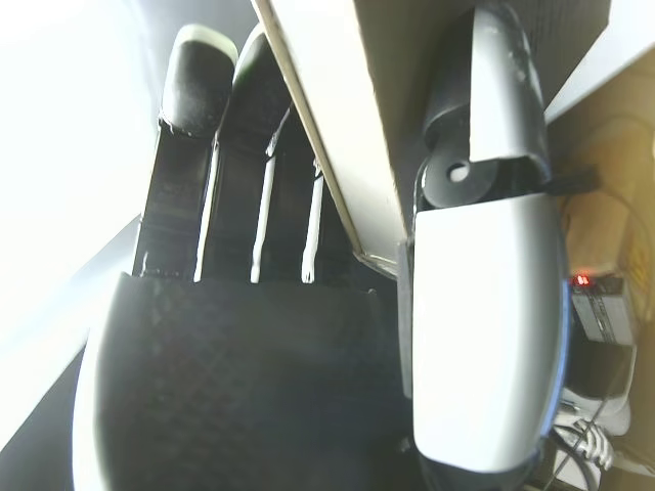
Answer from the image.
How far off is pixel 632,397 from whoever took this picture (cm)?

Pixel 632,397 sits about 89.5 cm away.

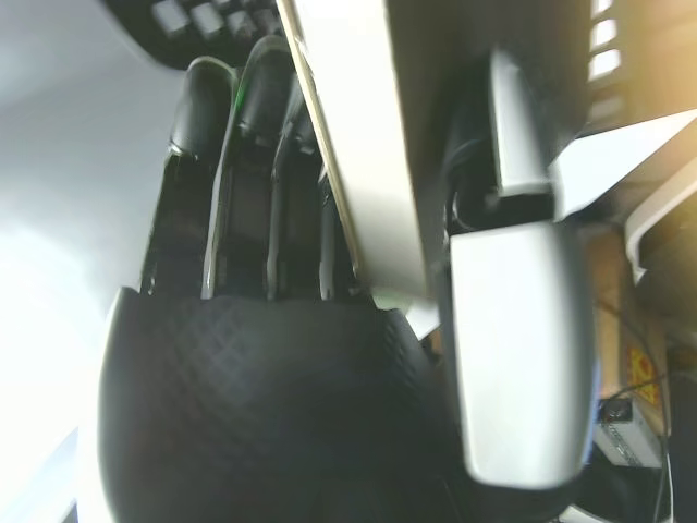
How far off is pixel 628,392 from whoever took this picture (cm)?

Pixel 628,392 sits about 67.9 cm away.

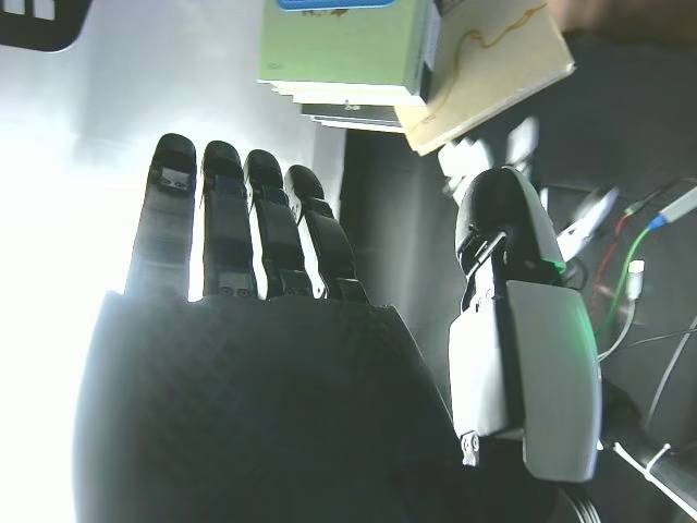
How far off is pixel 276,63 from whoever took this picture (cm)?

Pixel 276,63 sits about 37.7 cm away.

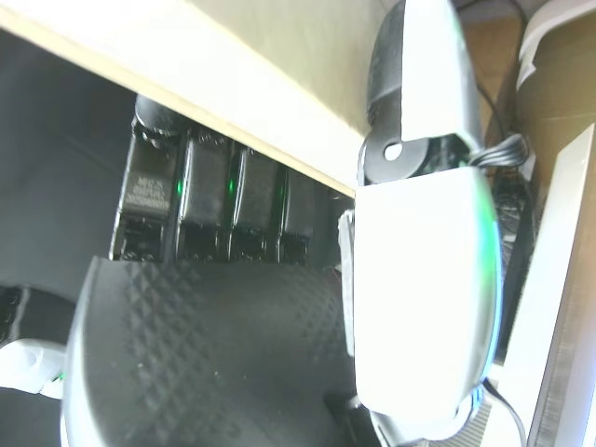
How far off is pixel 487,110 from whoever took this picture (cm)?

Pixel 487,110 sits about 62.2 cm away.

